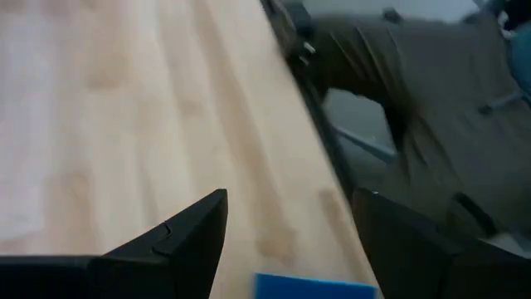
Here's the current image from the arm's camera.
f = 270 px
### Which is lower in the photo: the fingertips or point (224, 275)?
point (224, 275)

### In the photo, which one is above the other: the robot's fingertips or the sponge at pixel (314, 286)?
the robot's fingertips

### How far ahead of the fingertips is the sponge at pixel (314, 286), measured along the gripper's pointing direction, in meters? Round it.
0.08

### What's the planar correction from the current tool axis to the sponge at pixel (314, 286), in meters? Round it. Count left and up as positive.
[-0.03, -0.13]

